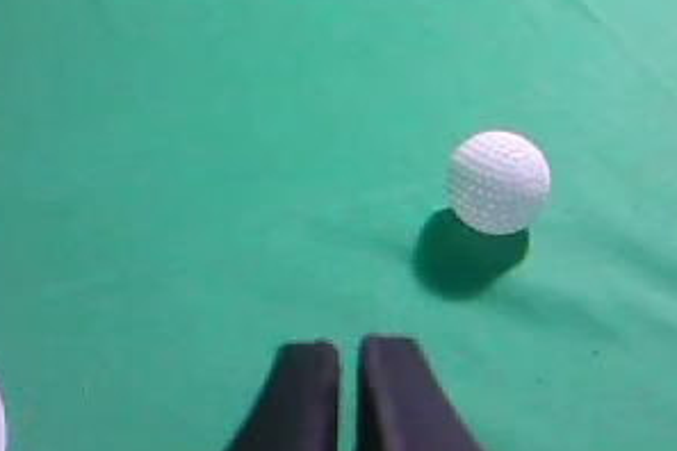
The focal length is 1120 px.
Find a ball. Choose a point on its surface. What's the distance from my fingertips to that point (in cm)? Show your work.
Where the fingertips would meet: at (354, 424), depth ≈ 12.0 cm
Ball: at (498, 167), depth ≈ 41.8 cm
Ahead = object depth − fingertip depth = 41.8 − 12.0 = 29.8 cm
Right of the fingertips ≈ 5.9 cm
Down from the fingertips ≈ -1.8 cm
Distance = √(ahead² + right² + down²) = √(29.8² + 5.9² + (-1.8)²) = 30.4 cm
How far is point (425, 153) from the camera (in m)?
0.478
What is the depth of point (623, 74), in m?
0.513
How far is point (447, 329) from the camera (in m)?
0.408
